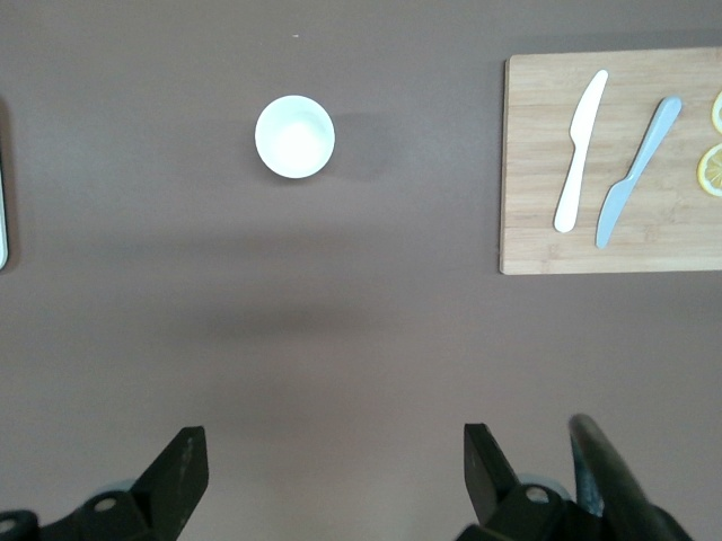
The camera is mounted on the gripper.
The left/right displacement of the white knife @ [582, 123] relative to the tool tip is 0.249 m right.
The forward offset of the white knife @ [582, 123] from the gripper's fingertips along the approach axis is 0.323 m.
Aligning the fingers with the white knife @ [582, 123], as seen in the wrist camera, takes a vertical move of 0.184 m up.
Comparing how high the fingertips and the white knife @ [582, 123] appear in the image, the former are lower.
